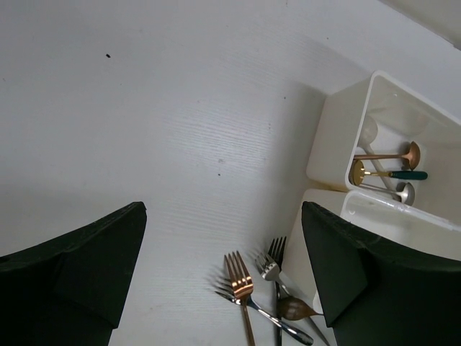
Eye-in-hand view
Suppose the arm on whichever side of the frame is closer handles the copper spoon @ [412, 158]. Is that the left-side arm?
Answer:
no
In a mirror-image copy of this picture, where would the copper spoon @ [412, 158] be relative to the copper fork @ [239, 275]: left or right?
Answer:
left
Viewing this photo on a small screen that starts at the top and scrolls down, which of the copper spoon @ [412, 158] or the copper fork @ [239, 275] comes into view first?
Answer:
the copper spoon
